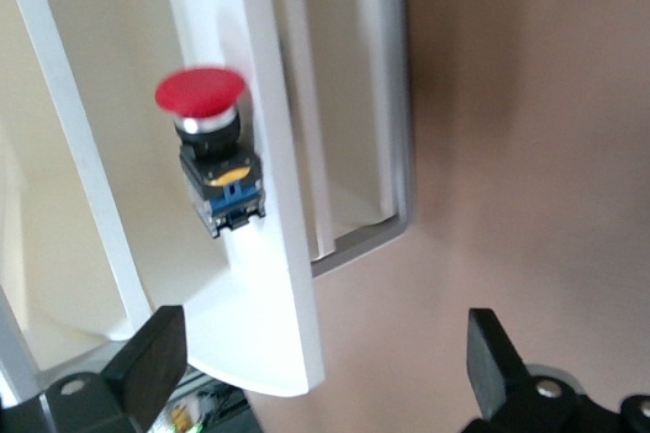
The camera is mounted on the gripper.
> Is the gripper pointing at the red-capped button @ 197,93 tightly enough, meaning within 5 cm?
No
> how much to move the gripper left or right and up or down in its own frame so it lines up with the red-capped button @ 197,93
It's 6.1 cm left and 8.5 cm up.
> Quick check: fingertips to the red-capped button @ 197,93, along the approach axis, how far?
That'd be 5.8 cm.
